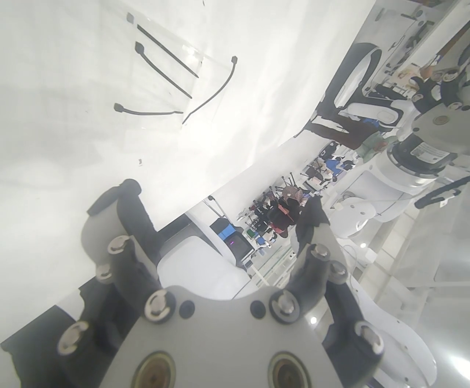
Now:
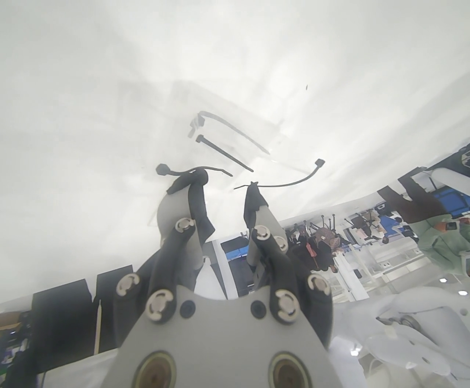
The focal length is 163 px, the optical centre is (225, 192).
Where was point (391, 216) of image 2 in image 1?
[332, 157]
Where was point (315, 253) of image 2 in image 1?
[287, 210]
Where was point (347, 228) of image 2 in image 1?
[305, 181]
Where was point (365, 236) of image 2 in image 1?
[320, 181]
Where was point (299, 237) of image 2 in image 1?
[270, 202]
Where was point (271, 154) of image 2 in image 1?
[204, 85]
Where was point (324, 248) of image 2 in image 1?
[293, 203]
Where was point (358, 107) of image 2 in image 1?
[254, 26]
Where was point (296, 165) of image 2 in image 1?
[230, 98]
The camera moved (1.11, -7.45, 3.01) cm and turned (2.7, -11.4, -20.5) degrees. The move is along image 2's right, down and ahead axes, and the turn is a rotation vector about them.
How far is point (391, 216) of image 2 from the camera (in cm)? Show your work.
Match in image 1: (332, 157)
Lens distortion: small
Corrected for the turn = (332, 157) rotated by (-2.7, 11.4, 20.5) degrees = (391, 212)
Disparity in y = 212 - 216 = -4 px, too small to triangulate
Depth by eye ≈ 463.0 cm
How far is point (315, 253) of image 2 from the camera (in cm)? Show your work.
Match in image 1: (287, 210)
Lens distortion: small
Corrected for the turn = (287, 210) rotated by (-2.7, 11.4, 20.5) degrees = (315, 249)
Disparity in y = 249 - 253 = -4 px, too small to triangulate
Depth by eye ≈ 352.2 cm
